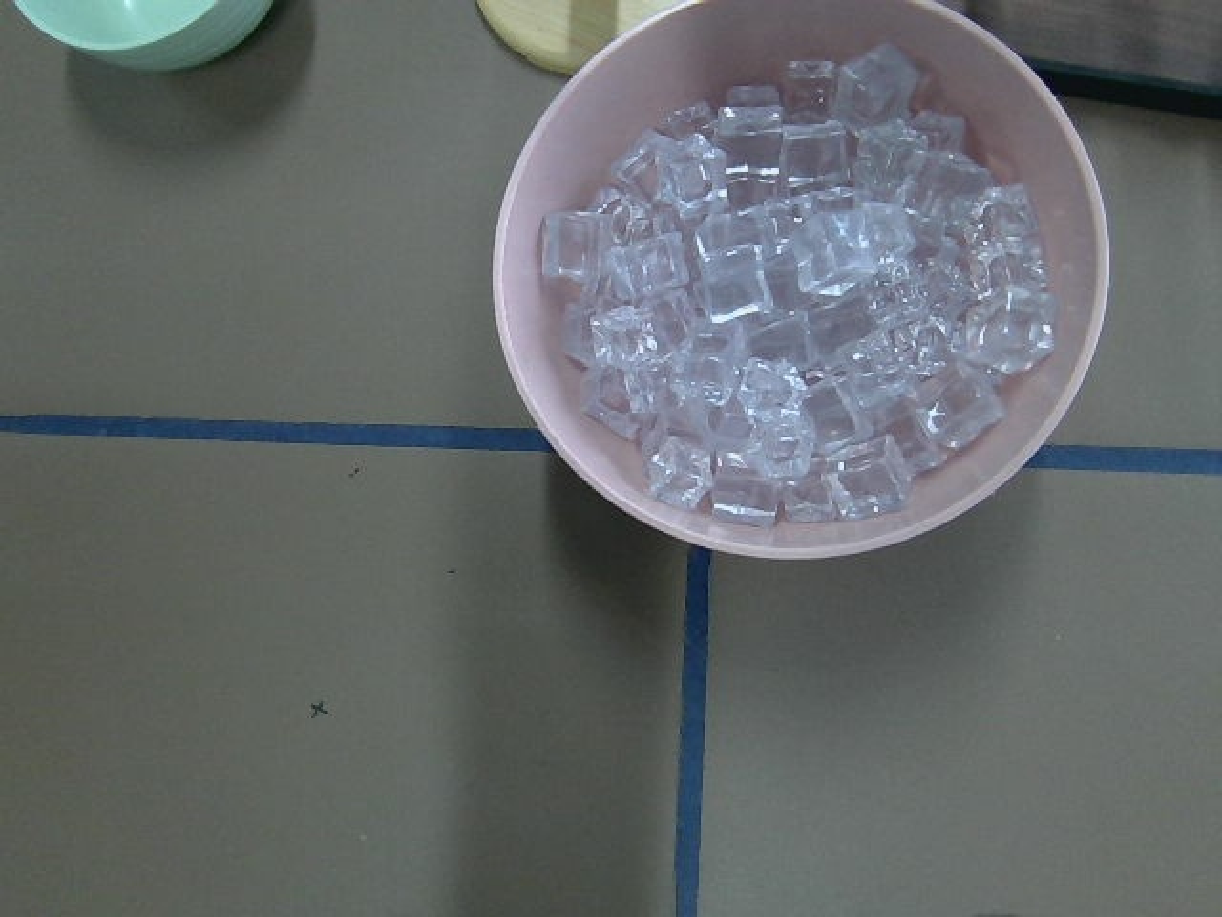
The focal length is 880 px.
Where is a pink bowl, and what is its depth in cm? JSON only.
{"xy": [697, 48], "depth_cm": 33.1}
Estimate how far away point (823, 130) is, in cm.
33.3
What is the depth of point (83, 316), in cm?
43.8
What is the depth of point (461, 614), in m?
0.394
